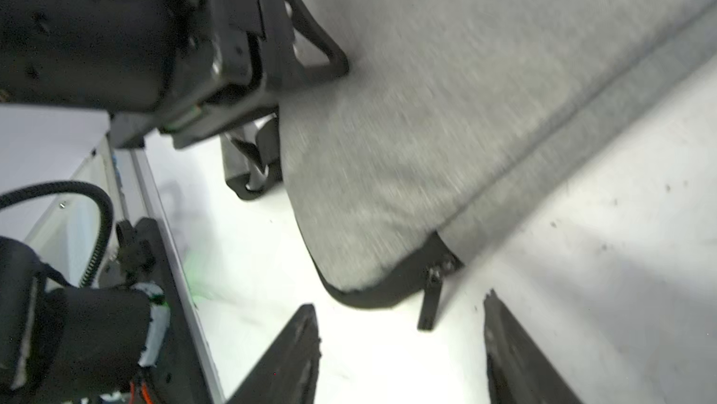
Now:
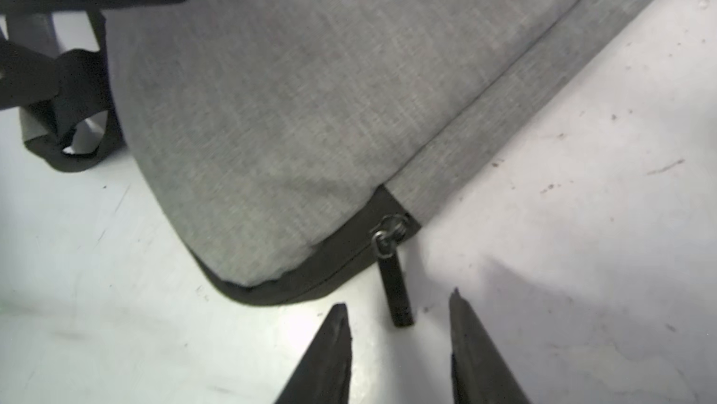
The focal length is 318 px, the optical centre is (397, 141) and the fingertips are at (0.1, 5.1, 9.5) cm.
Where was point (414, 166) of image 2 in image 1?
[459, 220]
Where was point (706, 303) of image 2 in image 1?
out of view
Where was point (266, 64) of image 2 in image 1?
[368, 144]
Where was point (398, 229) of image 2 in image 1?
[447, 266]
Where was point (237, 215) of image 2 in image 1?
[340, 238]
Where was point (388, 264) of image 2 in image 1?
[431, 291]
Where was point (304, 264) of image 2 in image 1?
[377, 281]
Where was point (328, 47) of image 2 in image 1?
[404, 135]
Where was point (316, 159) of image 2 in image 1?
[390, 207]
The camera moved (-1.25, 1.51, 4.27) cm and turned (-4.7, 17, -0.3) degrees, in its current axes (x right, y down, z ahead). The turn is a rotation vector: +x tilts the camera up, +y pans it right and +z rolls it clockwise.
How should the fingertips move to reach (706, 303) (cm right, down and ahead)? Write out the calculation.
Match in image 1: out of view, so can't triangulate
Estimated depth ≈ 10.1 cm
Right of the camera ≈ 9.9 cm
Down from the camera ≈ 4.8 cm
Offset = (right, down, depth) − fingertips = (9.9, 4.8, 10.1) − (0.1, 5.1, 9.5) = (9.8, -0.3, 0.6) cm
Between the fingers? no
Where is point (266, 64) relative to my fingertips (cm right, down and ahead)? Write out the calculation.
Match in image 1: (368, 144)
Lens distortion: small, but non-square pixels can throw off triangulation
Estimated depth ≈ 11.4 cm
Right of the camera ≈ -4.7 cm
Down from the camera ≈ -2.6 cm
Offset = (right, down, depth) − fingertips = (-4.7, -2.6, 11.4) − (0.1, 5.1, 9.5) = (-4.8, -7.7, 1.9) cm
Between the fingers? no
